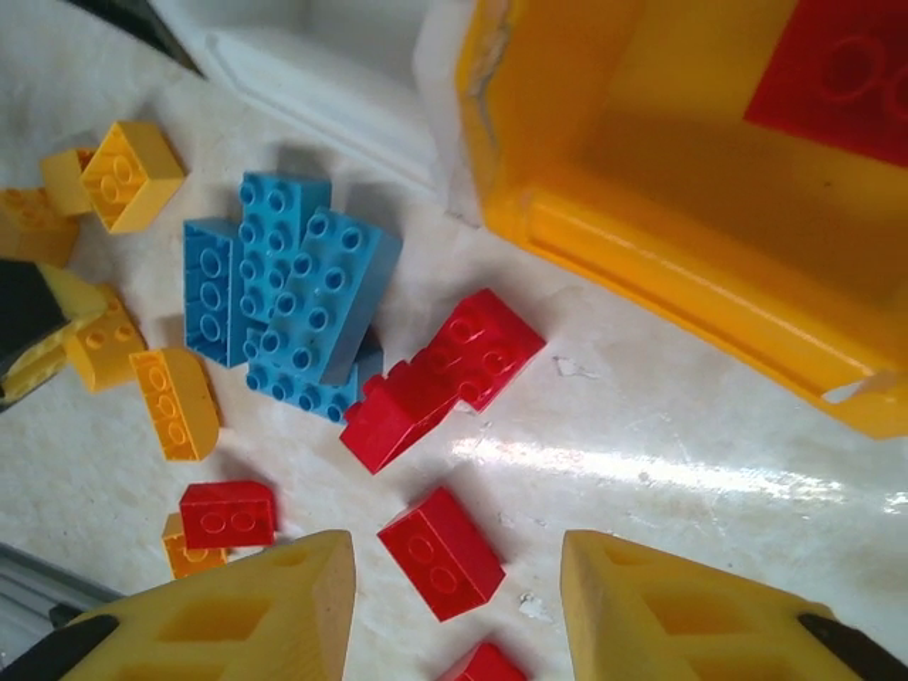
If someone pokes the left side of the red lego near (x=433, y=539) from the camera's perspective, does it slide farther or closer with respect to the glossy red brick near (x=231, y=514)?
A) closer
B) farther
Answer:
B)
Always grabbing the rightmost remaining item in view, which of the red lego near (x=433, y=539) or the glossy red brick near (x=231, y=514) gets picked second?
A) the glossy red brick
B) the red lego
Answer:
A)
